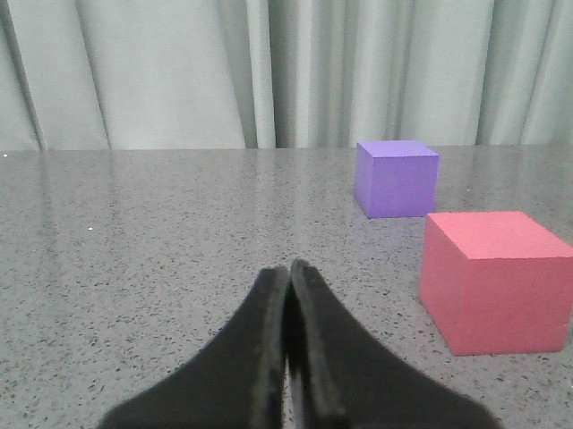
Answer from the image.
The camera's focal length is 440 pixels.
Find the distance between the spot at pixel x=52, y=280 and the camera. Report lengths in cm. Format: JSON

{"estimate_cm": 31.1}

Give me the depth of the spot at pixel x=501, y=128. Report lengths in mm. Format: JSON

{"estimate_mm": 674}

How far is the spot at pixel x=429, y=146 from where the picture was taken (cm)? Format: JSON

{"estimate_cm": 67.0}

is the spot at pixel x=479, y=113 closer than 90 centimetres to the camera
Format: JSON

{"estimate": true}

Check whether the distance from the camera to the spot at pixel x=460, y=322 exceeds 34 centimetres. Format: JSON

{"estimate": false}

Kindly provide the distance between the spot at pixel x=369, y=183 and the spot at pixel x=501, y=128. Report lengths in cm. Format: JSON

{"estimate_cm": 37.7}

